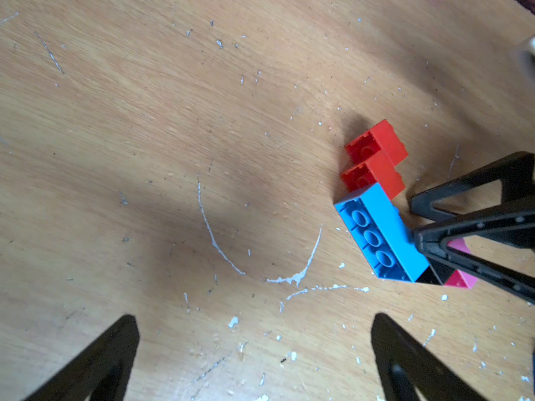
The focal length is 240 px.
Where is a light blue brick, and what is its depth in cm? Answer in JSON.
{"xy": [370, 216], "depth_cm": 16.6}
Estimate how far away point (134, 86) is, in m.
0.17
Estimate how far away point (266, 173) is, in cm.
18.2
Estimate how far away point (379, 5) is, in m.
0.26
